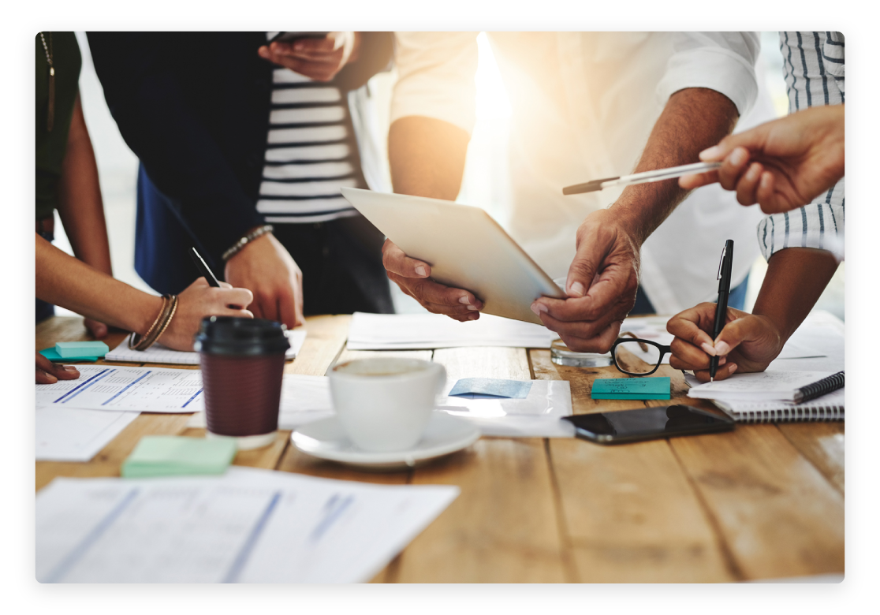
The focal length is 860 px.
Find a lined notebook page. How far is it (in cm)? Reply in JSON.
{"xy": [187, 357], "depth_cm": 96.3}
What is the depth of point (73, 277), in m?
0.976
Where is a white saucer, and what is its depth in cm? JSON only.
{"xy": [348, 454], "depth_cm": 61.0}
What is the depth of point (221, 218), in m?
1.196
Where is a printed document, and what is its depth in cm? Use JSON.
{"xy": [225, 527], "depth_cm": 53.7}
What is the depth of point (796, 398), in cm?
74.3
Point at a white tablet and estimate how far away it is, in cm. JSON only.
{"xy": [460, 249], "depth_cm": 85.0}
